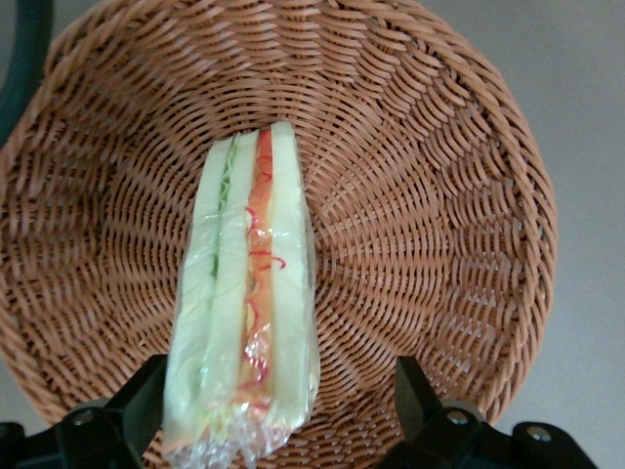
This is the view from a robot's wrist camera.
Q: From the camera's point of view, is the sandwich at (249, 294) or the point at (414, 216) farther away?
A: The point at (414, 216).
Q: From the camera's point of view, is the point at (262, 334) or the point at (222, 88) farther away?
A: The point at (222, 88).
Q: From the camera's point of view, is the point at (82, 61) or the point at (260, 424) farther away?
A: The point at (82, 61).
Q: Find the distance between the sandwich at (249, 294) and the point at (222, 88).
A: 5.2 in.
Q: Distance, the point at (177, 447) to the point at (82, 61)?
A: 6.8 in.
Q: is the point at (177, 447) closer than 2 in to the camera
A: No.
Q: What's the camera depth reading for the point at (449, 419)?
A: 4.1 in.
